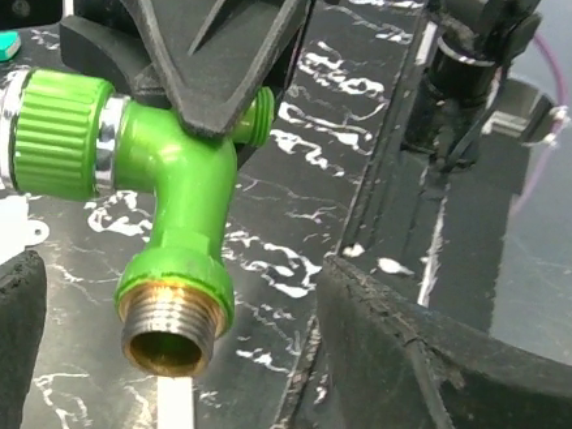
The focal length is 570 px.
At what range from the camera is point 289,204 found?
52.2 cm

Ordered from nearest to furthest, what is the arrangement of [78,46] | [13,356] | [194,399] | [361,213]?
[13,356]
[78,46]
[194,399]
[361,213]

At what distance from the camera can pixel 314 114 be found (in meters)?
0.587

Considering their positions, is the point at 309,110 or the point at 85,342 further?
the point at 309,110

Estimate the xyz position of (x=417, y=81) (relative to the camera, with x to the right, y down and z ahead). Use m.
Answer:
(0.137, -0.142, 0.628)

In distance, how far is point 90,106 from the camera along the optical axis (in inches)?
5.69

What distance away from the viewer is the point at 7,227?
0.473m

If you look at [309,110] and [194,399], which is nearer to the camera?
[194,399]

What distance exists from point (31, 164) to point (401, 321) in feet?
0.333

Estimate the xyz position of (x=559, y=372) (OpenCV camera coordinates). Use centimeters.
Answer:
(3.5, 2.0, 8.0)

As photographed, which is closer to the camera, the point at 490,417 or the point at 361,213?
the point at 490,417

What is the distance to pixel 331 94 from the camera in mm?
606

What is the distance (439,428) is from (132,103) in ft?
0.377

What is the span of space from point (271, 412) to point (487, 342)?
34.9 centimetres

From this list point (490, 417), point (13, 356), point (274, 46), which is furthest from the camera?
point (274, 46)

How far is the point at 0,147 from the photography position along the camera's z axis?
0.465ft

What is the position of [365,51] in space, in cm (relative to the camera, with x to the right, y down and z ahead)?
(8.6, -18.2, 64.8)

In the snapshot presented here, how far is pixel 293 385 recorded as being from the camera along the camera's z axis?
0.432 metres

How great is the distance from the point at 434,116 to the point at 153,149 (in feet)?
1.564

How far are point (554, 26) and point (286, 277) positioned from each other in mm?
460

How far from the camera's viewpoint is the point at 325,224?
51.3 cm

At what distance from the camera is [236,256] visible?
48.7 cm

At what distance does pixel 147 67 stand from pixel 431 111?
431mm
